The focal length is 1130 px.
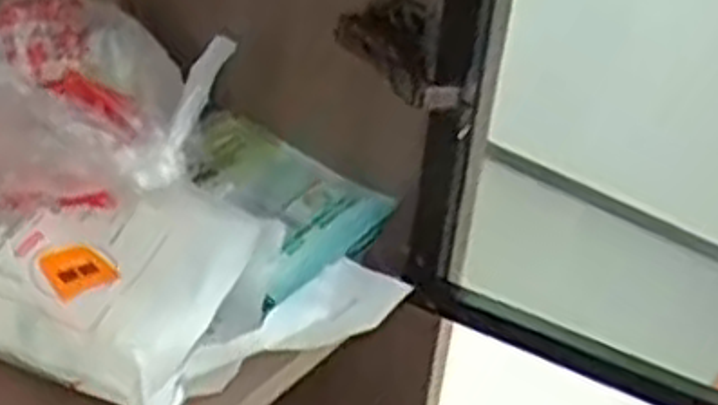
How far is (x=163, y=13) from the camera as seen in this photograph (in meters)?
0.79

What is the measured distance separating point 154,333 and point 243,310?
0.321ft

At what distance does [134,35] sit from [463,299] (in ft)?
0.81

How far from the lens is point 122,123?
1.945 ft

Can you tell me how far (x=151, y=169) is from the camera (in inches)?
22.60

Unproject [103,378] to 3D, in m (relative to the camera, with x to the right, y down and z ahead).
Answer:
(-0.125, 0.086, 0.544)

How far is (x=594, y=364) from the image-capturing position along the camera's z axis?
65.6 centimetres

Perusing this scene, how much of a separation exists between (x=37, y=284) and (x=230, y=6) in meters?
0.27

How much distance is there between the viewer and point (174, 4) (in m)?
0.78

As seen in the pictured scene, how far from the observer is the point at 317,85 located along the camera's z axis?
2.480ft

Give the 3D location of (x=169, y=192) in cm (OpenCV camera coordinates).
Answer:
(-9.8, -0.5, 58.0)

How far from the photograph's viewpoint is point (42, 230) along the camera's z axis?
1.942 feet

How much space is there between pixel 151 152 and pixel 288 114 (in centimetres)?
22.6

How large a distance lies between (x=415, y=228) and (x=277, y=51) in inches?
6.32

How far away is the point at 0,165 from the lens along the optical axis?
22.85 inches

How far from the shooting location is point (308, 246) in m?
0.67

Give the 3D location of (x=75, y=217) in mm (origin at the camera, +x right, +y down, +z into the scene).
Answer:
(-152, 8, 595)
